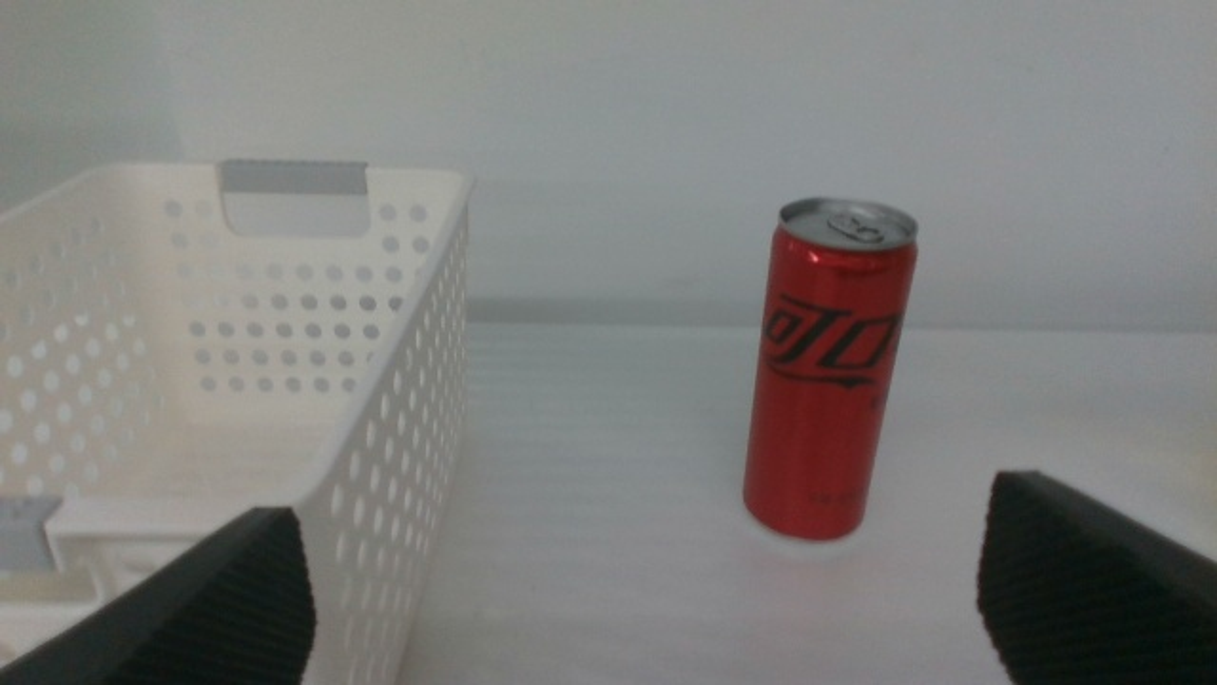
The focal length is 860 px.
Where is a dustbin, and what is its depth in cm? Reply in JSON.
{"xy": [248, 381], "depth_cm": 45.5}
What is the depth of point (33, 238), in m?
0.35
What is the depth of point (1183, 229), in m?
0.58
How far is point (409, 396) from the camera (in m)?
0.29
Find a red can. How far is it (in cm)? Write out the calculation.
Pixel: (828, 371)
Endpoints: (796, 537), (852, 200)
Size in pixels = sqrt((852 - 796)^2 + (537 - 200)^2) = 342 px
Real size: about 14.9 cm
Depth = focal length * real size / size in pixels = 860 * 14.9 / 342 = 37.5 cm
